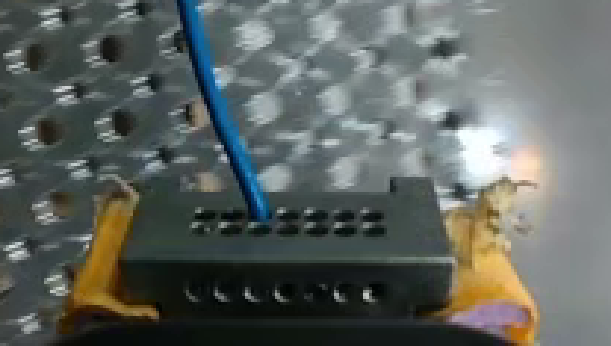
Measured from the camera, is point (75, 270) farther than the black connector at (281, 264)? yes
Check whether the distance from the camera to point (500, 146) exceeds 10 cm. yes
